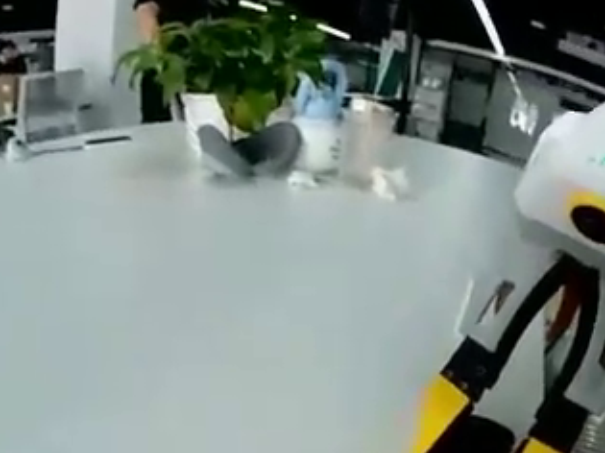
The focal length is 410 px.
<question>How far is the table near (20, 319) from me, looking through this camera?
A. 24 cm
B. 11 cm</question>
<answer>A</answer>
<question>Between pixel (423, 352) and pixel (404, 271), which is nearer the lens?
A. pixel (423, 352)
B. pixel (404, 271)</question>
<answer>A</answer>
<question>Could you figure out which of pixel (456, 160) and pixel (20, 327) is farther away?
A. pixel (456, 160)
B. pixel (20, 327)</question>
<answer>A</answer>
